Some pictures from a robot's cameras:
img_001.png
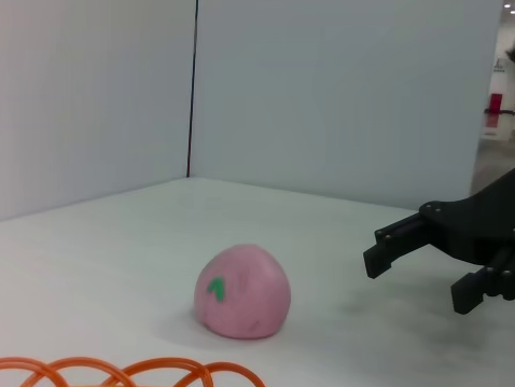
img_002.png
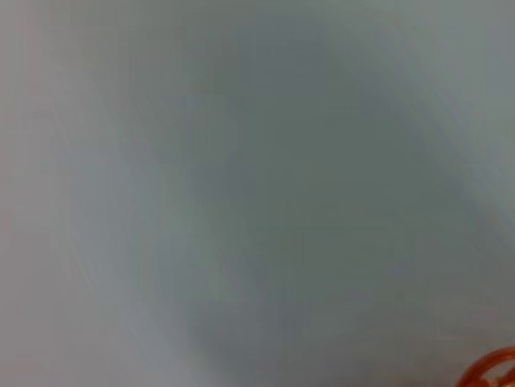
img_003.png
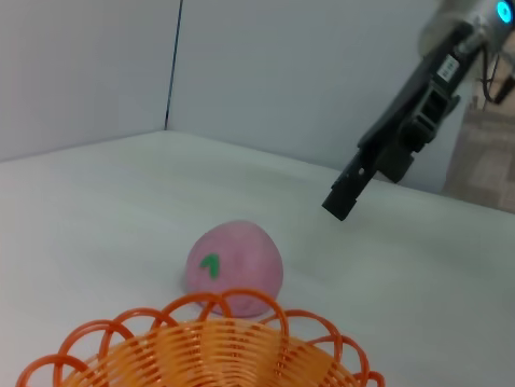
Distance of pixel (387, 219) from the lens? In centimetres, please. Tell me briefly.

That's 65.1 centimeters.

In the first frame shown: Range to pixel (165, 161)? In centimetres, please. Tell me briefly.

That's 85.4 centimeters.

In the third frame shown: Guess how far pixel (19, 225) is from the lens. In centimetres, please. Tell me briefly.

The camera is 47.6 centimeters from pixel (19, 225).

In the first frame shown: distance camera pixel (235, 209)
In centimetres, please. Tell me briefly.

73.8 centimeters, roughly.

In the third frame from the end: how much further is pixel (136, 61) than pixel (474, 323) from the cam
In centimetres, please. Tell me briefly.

32.1 centimeters.

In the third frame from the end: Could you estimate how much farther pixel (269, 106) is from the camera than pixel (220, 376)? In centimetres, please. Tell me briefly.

Looks like 52.1 centimeters.

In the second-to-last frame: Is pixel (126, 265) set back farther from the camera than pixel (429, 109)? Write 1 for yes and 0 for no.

0

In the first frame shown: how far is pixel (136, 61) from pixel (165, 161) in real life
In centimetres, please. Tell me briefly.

Best guess: 14.0 centimeters.

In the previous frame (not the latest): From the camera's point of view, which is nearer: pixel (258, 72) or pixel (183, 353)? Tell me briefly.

Going with pixel (183, 353).

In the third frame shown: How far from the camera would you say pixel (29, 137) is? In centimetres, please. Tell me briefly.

It's roughly 64.7 centimeters from the lens.

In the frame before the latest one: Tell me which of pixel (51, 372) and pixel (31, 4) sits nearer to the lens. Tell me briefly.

Pixel (51, 372) sits closer.

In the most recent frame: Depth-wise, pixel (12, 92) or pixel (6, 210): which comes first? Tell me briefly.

Pixel (6, 210) is closer to the camera.

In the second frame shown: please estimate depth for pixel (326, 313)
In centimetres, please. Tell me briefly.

The camera is 23.7 centimeters from pixel (326, 313).

